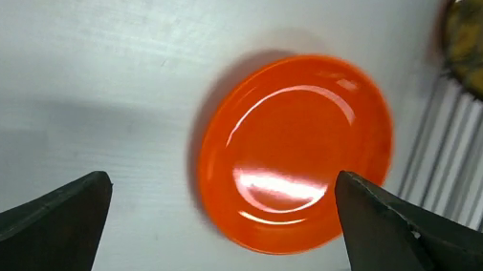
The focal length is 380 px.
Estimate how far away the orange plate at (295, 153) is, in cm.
27.2
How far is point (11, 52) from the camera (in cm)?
17.6
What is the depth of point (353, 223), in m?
0.127
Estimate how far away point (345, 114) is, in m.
0.296
